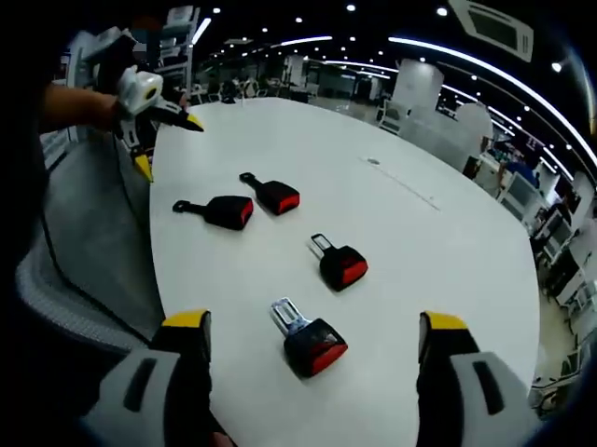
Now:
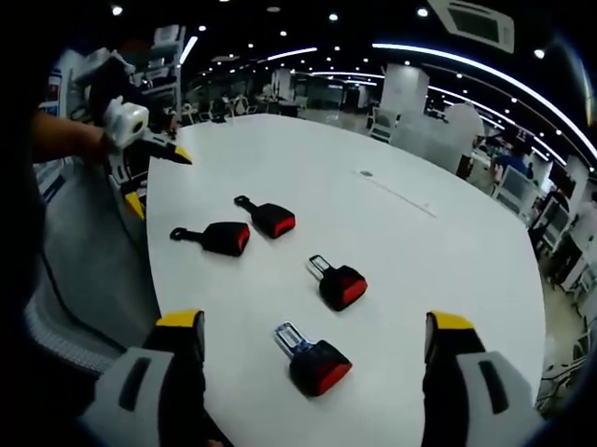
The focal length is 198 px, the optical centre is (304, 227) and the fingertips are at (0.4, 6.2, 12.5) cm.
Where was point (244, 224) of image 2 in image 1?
[248, 199]
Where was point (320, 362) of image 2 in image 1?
[315, 342]
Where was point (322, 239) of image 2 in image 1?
[325, 219]
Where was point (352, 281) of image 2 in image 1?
[352, 262]
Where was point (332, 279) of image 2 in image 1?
[333, 259]
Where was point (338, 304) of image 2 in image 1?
[337, 284]
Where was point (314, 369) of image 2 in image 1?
[309, 349]
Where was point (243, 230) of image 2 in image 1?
[247, 205]
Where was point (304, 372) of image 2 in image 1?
[298, 350]
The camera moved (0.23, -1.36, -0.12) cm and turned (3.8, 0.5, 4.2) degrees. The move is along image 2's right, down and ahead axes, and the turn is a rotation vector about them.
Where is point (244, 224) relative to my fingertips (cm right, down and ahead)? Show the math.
Match in image 1: (248, 199)
Lens distortion: small
Without the rotation = (248, 199) rotated by (-3.8, -0.5, -4.2) degrees = (245, 216)
Disparity in y = 216 - 224 = -8 px, too small to triangulate
Estimated depth ≈ 30.0 cm
Right of the camera ≈ -9.4 cm
Down from the camera ≈ -0.5 cm
Offset = (right, down, depth) - fingertips = (-9.4, -0.5, 30.0) - (0.4, 6.2, 12.5) = (-9.8, -6.7, 17.5) cm
Between the fingers? no
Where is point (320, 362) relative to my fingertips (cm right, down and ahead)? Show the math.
Match in image 1: (315, 342)
Lens distortion: too large to triangulate
Estimated depth ≈ 15.2 cm
Right of the camera ≈ 1.5 cm
Down from the camera ≈ 12.5 cm
Offset = (right, down, depth) - fingertips = (1.5, 12.5, 15.2) - (0.4, 6.2, 12.5) = (1.1, 6.3, 2.7) cm
Between the fingers? no
